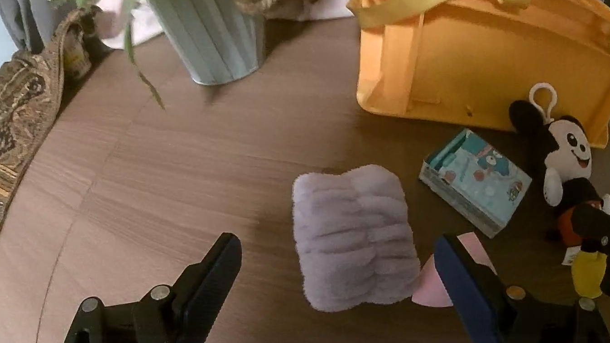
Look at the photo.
Say someone nudges the bin at (x=486, y=49) straight away from the middle of the picture. Would it slide left or right?
[A] left
[B] right
=> B
Would the bin at (x=486, y=49) be on the right or left hand side of a person looking over the camera's shoulder?
[A] left
[B] right
=> B
Which side of the plush do I nudge, left or right, so it ends up closer to the middle of the image?
[A] left
[B] right
=> B
